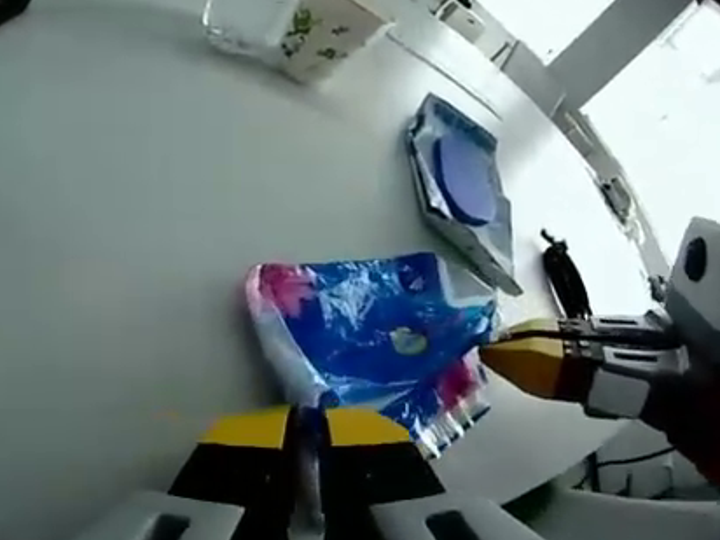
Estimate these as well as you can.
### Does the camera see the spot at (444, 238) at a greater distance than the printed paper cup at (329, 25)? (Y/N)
Y

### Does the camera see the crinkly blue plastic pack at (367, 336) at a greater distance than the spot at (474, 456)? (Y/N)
N

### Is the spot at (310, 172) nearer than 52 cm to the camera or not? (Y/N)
Y

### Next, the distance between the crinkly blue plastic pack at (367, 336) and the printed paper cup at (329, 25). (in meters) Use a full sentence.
The Euclidean distance from the crinkly blue plastic pack at (367, 336) to the printed paper cup at (329, 25) measures 0.200 m.

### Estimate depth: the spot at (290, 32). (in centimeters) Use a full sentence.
The camera sees the spot at (290, 32) at a depth of 22.3 cm.

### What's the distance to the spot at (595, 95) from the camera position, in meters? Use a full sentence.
From where the picture was taken, the spot at (595, 95) is about 2.299 m away.

